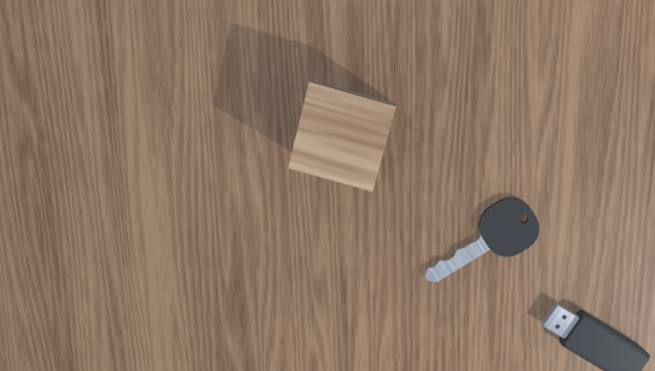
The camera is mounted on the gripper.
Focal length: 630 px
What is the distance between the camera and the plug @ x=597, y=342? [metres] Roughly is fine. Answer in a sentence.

Its depth is about 0.27 m.

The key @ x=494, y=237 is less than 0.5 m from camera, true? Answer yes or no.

yes

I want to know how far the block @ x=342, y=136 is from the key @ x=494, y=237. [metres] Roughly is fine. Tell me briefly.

Close to 0.09 m.

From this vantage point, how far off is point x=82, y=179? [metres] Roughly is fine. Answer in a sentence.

That's 0.30 m.

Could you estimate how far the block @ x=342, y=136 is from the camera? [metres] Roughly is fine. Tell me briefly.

Maybe 0.24 m.

